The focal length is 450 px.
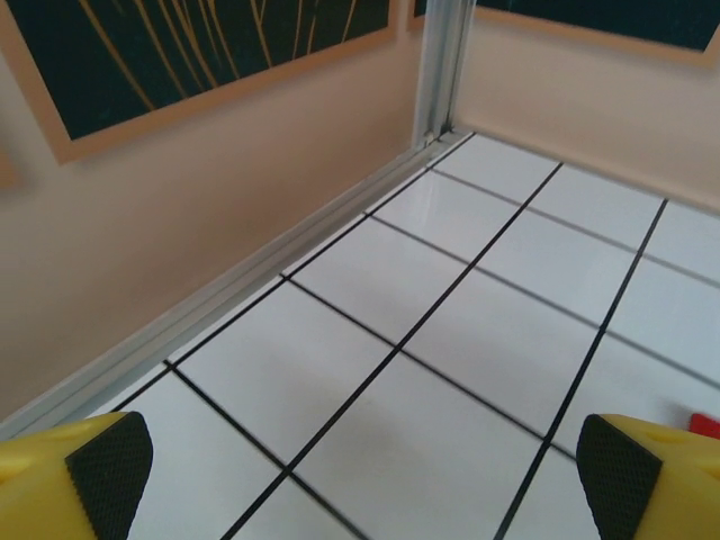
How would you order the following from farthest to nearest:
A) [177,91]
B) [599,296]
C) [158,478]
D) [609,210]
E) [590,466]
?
[609,210], [599,296], [177,91], [158,478], [590,466]

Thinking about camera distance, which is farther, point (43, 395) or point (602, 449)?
point (43, 395)

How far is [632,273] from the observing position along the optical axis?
1.108 feet

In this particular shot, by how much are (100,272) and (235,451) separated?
147mm

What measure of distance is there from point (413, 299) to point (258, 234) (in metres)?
0.150

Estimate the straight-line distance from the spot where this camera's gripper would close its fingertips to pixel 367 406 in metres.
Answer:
0.167

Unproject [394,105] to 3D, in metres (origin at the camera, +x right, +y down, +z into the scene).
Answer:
(0.040, -0.182, 0.483)

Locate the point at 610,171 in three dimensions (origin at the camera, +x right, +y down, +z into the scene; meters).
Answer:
(0.266, -0.106, 0.465)

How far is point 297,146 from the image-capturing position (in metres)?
0.385

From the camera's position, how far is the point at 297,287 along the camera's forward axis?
1.055 ft

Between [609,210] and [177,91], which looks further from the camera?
[609,210]

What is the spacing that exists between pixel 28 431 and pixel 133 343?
6.9 cm

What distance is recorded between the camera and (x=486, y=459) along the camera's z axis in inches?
9.18

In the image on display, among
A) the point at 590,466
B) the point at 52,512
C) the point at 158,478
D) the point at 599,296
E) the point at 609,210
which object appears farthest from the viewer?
the point at 609,210

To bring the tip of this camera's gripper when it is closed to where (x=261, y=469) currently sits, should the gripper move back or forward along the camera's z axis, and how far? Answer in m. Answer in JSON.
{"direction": "forward", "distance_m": 0.134}

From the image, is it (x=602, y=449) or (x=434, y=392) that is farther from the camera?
(x=434, y=392)

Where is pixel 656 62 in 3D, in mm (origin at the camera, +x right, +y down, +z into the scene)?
(268, -189, 396)

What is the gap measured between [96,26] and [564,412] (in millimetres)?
332

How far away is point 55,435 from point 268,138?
0.310 m

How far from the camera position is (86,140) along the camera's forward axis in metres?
0.249

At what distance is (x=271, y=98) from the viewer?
34.3 cm

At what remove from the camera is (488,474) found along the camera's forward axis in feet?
0.748

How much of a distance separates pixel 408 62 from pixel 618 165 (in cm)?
24.5

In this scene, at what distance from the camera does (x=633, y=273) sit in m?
0.338

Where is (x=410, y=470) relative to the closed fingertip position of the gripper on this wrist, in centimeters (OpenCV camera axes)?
(2.6, 6.8, 13.5)

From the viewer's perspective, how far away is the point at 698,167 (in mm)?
417

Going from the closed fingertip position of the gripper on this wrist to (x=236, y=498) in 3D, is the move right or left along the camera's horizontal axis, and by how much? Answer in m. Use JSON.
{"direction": "left", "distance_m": 0.061}
